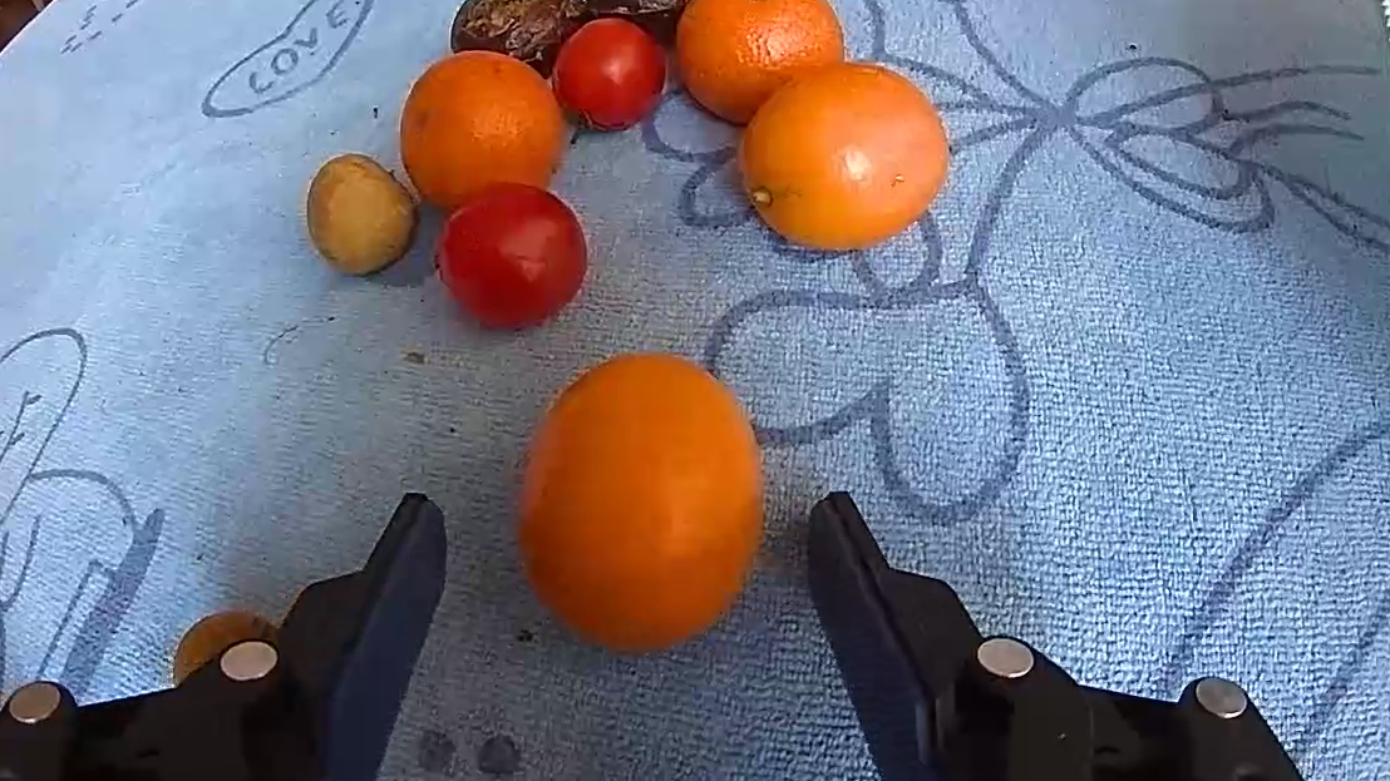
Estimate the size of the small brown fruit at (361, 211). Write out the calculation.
True size ≈ 2.5 cm
Endpoints: (318, 254), (396, 177)
Size in the image = sqrt((396 - 318)^2 + (254 - 177)^2) = 110 px
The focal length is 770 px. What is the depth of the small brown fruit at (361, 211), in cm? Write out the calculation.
Depth = focal length * true size / size in the image = 770 * 2.5 / 110 = 17.5 cm
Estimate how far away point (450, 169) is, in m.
0.162
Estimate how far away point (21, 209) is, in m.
0.239
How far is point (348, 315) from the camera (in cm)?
17.1
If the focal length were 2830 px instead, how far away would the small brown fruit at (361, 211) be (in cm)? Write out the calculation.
Depth = focal length * true size / size in the image = 2830 * 2.5 / 110 = 64.3 cm
